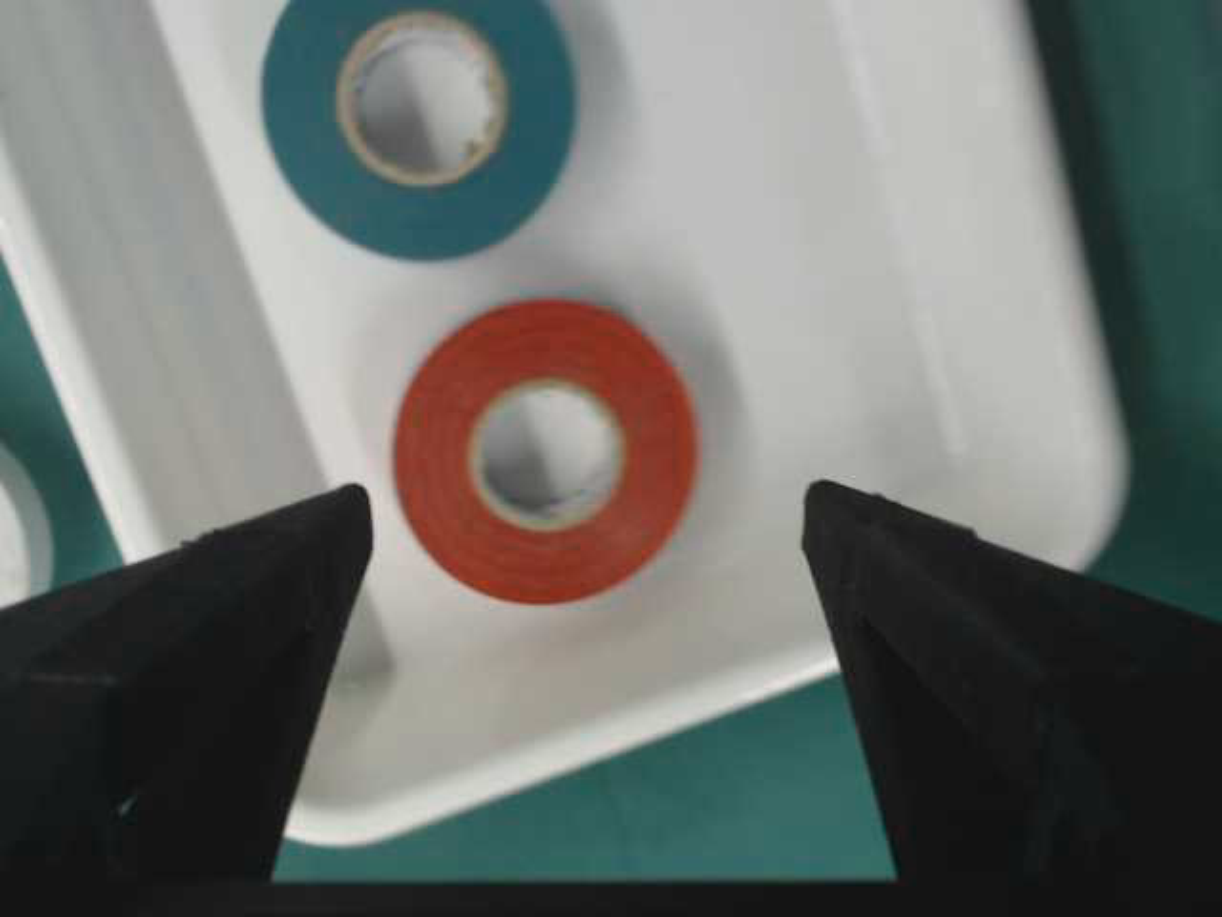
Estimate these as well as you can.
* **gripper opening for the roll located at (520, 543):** 7.3 cm
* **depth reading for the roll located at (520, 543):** 30.0 cm
